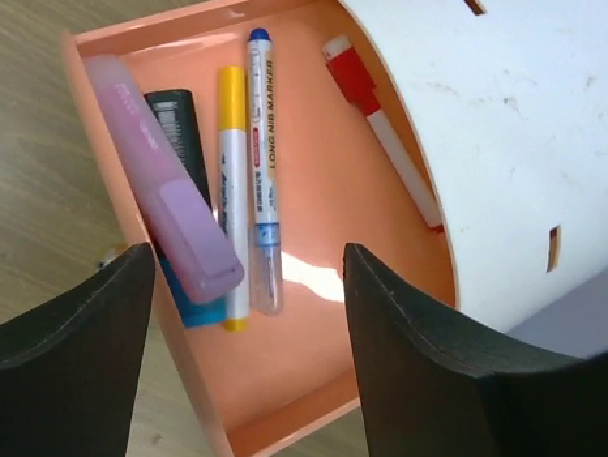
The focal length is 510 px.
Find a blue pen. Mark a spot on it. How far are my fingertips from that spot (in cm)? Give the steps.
Where the fingertips would meet: pixel (247, 256), depth ≈ 14.9 cm
Blue pen: pixel (266, 299), depth ≈ 23.9 cm
Forward = object depth − fingertip depth = 23.9 − 14.9 = 9.0 cm
Right of the fingertips ≈ 0.5 cm
Down from the fingertips ≈ 3.2 cm
Total distance = √(forward² + right² + down²) = √(9.0² + 0.5² + 3.2²) = 9.6 cm
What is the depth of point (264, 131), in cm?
23.9
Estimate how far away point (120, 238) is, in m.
0.396
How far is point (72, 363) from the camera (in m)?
0.087
